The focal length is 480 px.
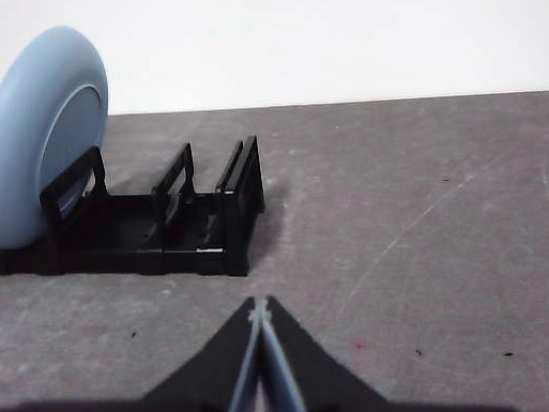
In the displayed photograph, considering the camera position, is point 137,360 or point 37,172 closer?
point 137,360

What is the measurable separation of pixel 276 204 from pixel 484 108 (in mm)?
377

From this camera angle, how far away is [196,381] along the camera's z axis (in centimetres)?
8.3

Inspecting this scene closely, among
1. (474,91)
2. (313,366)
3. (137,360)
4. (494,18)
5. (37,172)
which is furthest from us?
(474,91)

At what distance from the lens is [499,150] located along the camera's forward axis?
0.567 m

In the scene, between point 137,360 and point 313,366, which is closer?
point 313,366

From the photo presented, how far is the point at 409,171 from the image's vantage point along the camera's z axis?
1.773ft

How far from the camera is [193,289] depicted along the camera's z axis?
387 millimetres

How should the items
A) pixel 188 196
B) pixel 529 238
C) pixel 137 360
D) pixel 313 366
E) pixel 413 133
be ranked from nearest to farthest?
1. pixel 313 366
2. pixel 137 360
3. pixel 529 238
4. pixel 188 196
5. pixel 413 133

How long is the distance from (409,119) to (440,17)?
0.168 meters

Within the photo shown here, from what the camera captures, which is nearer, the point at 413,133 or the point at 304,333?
the point at 304,333

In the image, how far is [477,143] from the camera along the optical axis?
1.930 ft

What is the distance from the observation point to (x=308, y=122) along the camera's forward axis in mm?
712

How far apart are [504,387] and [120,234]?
13.30 inches

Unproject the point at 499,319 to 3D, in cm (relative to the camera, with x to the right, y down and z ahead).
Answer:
(15.2, 7.7, 33.0)

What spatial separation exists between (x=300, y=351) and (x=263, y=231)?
362 millimetres

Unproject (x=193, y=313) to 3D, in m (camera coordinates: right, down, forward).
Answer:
(-0.061, 0.081, 0.361)

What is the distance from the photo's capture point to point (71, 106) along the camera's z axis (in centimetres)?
39.2

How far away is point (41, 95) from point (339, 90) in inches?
20.82

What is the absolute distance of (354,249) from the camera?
41.6 centimetres

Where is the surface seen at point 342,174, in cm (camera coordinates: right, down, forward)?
(7.7, -3.5, 54.8)

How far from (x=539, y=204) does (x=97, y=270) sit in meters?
0.404

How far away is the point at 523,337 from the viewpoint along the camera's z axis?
314 mm
